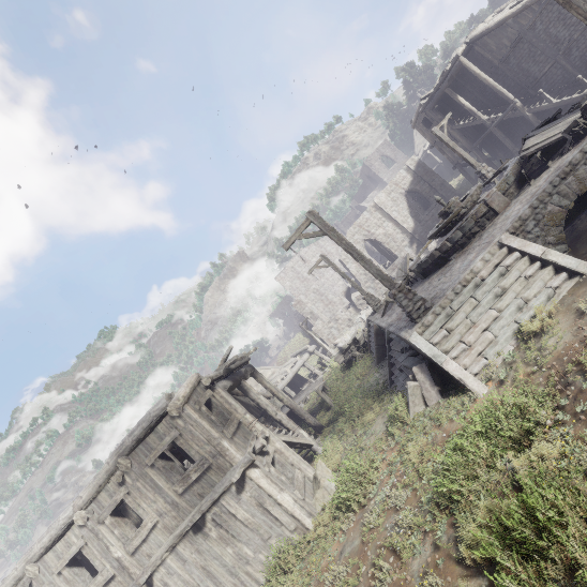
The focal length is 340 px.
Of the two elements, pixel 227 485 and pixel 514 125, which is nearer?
pixel 227 485

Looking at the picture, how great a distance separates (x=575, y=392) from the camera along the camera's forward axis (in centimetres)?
533

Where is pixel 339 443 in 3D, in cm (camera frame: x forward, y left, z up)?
(1248, -171, -555)

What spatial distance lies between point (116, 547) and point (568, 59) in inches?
1392

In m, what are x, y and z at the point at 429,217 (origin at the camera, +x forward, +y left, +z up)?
(34.88, -14.10, 7.78)

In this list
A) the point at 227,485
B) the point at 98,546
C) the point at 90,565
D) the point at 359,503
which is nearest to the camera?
the point at 359,503

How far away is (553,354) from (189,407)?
9.30 meters

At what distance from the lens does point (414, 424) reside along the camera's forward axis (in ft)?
29.5

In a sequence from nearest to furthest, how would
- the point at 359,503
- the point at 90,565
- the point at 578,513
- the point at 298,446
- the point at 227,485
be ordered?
the point at 578,513, the point at 359,503, the point at 227,485, the point at 298,446, the point at 90,565

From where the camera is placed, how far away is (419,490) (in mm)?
6714

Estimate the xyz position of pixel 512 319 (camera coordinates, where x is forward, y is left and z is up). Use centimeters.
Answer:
(814, -540, -65)

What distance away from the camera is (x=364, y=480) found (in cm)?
869

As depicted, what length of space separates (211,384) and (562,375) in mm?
10217

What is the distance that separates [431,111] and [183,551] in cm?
3350

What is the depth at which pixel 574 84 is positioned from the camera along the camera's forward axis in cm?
2294

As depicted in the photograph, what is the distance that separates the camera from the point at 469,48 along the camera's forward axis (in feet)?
85.2

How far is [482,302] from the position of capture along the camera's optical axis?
8.74 meters

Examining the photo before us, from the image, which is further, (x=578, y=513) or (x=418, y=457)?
(x=418, y=457)

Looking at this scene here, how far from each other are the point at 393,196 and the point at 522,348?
30.6 metres

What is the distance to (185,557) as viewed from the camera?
9925mm

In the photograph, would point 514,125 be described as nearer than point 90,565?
No

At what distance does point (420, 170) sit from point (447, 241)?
2528 cm

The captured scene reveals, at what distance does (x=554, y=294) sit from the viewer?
7.86 m
